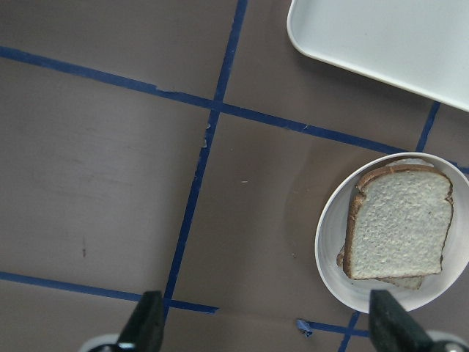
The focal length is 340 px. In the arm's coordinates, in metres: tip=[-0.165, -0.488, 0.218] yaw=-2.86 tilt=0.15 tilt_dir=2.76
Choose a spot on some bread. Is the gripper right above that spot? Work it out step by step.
Bread: at (401, 208)
Where the gripper would land: (225, 188)
Gap right in the image: about 0.185 m
Gap up in the image: about -0.021 m
Image right, in the arm's axes = (cos(yaw), sin(yaw)) = (cos(-2.86), sin(-2.86)) = (-0.961, -0.278)
Image up, in the arm's axes = (-sin(yaw), cos(yaw)) = (0.278, -0.961)
Move = gap right * image right + gap up * image up = 0.185 * (-0.961, -0.278) + (-0.021) * (0.278, -0.961) = (-0.184, -0.031) m
Goal = tip + move = (-0.165, -0.488) + (-0.184, -0.031) = (-0.349, -0.519) m
Length of the move = sqrt((-0.184)^2 + (-0.031)^2) = 0.187 m
Lined up (within 0.02 m)? 0.187 >= 0.02, so no
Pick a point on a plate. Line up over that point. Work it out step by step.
Plate: at (352, 292)
Where the gripper would land: (225, 188)
Gap right in the image: about 0.154 m
Gap up in the image: about -0.139 m
Image right, in the arm's axes = (cos(yaw), sin(yaw)) = (cos(-2.86), sin(-2.86)) = (-0.961, -0.278)
Image up, in the arm's axes = (-sin(yaw), cos(yaw)) = (0.278, -0.961)
Move = gap right * image right + gap up * image up = 0.154 * (-0.961, -0.278) + (-0.139) * (0.278, -0.961) = (-0.187, 0.091) m
Goal = tip + move = (-0.165, -0.488) + (-0.187, 0.091) = (-0.352, -0.397) m
Length of the move = sqrt((-0.187)^2 + 0.091^2) = 0.208 m
Lined up to begin with (within 0.02 m)? 0.208 >= 0.02, so no
